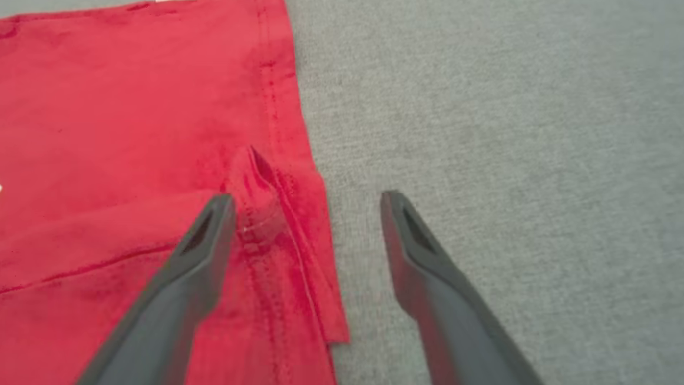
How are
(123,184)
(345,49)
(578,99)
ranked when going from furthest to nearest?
(345,49)
(578,99)
(123,184)

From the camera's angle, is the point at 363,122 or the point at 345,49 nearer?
the point at 363,122

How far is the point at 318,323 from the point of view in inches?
4.91

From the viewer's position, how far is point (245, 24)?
210 millimetres

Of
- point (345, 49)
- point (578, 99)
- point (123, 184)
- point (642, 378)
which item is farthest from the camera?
point (345, 49)

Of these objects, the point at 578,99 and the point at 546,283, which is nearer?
the point at 546,283

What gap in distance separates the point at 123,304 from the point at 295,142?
92 millimetres

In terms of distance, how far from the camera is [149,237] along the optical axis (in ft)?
0.408

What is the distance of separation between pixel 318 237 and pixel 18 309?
111mm

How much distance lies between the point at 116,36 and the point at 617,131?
10.43 inches

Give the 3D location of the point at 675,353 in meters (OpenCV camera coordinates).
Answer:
(0.098, 0.048, 0.124)

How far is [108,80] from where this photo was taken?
193mm

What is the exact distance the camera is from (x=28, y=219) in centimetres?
14.2

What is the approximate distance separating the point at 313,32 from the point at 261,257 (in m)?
0.143

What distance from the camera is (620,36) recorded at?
0.658 feet

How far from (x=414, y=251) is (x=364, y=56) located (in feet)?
0.458

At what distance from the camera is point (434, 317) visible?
0.078 metres

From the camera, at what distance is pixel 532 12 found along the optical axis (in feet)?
0.704

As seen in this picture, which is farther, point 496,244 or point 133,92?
point 133,92

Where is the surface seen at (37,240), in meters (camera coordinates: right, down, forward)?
(-0.111, 0.018, 0.125)

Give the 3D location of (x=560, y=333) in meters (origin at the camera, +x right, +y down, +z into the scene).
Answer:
(0.067, 0.043, 0.128)

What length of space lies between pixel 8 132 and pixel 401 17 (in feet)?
0.727

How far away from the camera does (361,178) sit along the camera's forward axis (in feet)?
0.516
